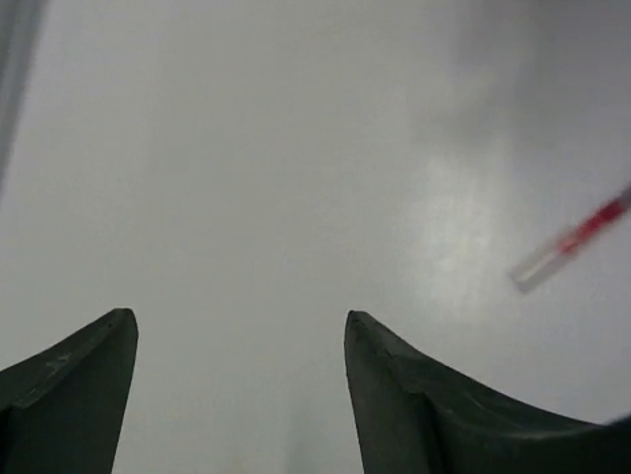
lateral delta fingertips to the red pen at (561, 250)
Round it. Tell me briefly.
I'd say 7 inches right.
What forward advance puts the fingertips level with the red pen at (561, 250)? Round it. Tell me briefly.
It's 4 inches.
